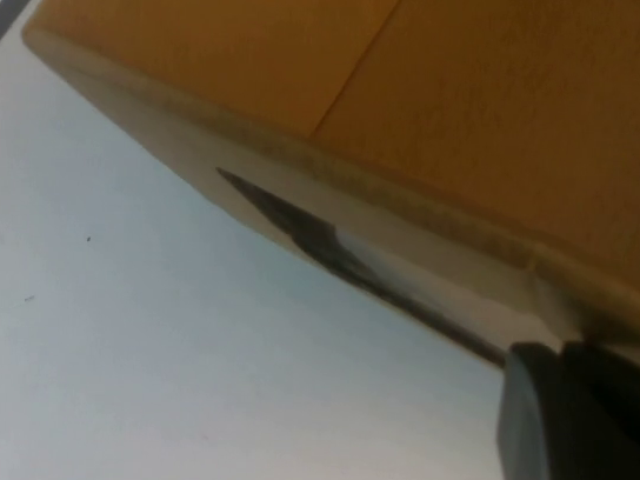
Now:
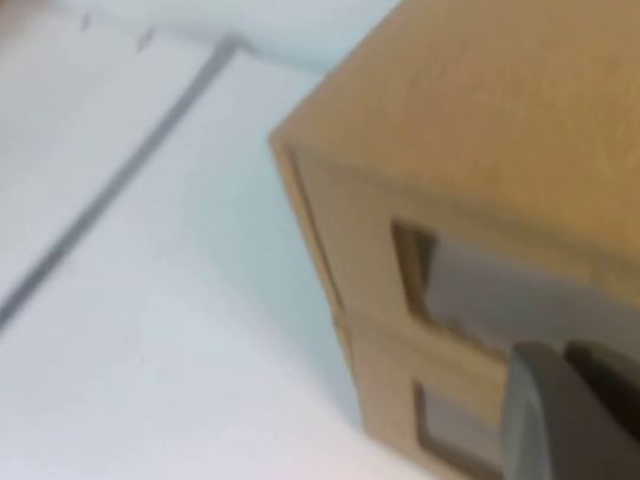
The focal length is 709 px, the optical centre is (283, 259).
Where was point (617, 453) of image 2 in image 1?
on the gripper
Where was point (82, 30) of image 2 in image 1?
out of view
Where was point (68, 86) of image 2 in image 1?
out of view
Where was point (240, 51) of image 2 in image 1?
out of view
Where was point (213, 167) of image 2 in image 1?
out of view
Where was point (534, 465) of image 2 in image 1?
on the gripper
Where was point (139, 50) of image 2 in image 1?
out of view
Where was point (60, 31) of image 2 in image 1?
out of view
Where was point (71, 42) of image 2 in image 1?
out of view
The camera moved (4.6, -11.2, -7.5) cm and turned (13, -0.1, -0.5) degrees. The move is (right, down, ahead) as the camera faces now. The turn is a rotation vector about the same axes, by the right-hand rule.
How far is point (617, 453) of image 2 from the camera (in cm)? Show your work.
In image 1: it moves with the camera, so can't triangulate
Estimated depth ~ 6.8 cm
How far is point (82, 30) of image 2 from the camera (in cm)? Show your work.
In image 1: out of view, so can't triangulate
Estimated depth ~ 105.0 cm
